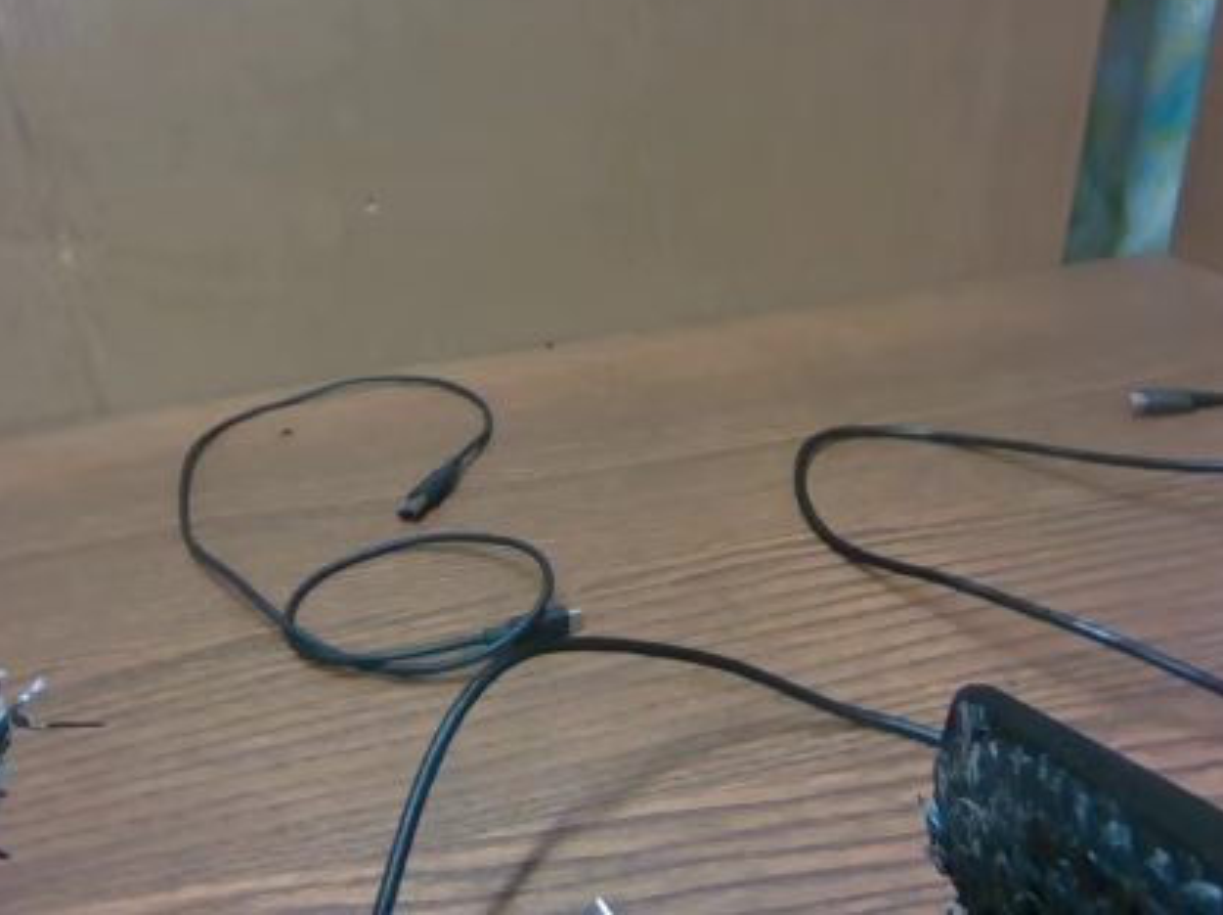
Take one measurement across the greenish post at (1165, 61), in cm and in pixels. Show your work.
True span ≈ 7.1 cm
Edge pixels: (1101, 50), (1205, 68)
Span in the image = √((1205 - 1101)² + (68 - 50)²) = 106 px
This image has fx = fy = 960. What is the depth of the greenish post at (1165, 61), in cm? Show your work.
Distance = focal length × true span / span in the image = 960 × 7.1 / 106 = 64.3 cm
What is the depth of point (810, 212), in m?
0.629
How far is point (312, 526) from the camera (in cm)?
47.5
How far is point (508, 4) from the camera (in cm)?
55.9
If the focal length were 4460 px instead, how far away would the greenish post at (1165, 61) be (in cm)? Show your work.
Distance = focal length × true span / span in the image = 4460 × 7.1 / 106 = 298.7 cm
